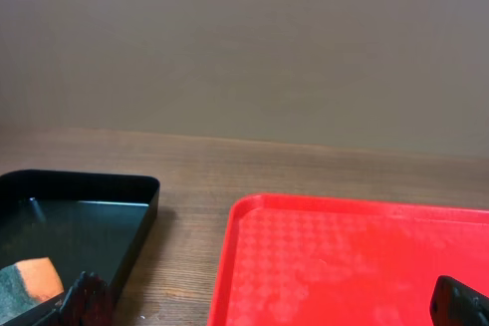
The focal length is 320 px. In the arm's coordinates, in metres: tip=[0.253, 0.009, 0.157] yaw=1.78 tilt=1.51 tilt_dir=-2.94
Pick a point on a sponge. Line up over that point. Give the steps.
Sponge: pixel (28, 284)
Spot straight below the gripper: below the picture
Offset right in the picture ≈ -0.172 m
Offset up in the picture ≈ 0.103 m
Picture right, in the arm's axes = (cos(yaw), sin(yaw)) = (cos(1.78), sin(1.78)) = (-0.208, 0.978)
Picture up, in the arm's axes = (-sin(yaw), cos(yaw)) = (-0.978, -0.208)
Move = offset right × picture right + offset up × picture up = -0.172 × (-0.208, 0.978) + 0.103 × (-0.978, -0.208) = (-0.065, -0.190) m
Target = tip + move = (0.253, 0.009) + (-0.065, -0.190) = (0.188, -0.181) m
Distance to move = √((-0.065)² + (-0.190)²) = 0.201 m
Lined up already (within 0.02 m)? 0.201 ≥ 0.02, so no
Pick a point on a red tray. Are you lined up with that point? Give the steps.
Red tray: pixel (334, 263)
Spot straight below the gripper: below the picture
Offset right in the picture ≈ 0.082 m
Offset up in the picture ≈ 0.192 m
Picture right, in the arm's axes = (cos(yaw), sin(yaw)) = (cos(1.78), sin(1.78)) = (-0.208, 0.978)
Picture up, in the arm's axes = (-sin(yaw), cos(yaw)) = (-0.978, -0.208)
Move = offset right × picture right + offset up × picture up = 0.082 × (-0.208, 0.978) + 0.192 × (-0.978, -0.208) = (-0.205, 0.040) m
Target = tip + move = (0.253, 0.009) + (-0.205, 0.040) = (0.048, 0.049) m
Distance to move = √((-0.205)² + 0.040²) = 0.209 m
Lined up (within 0.02 m)? 0.209 ≥ 0.02, so no
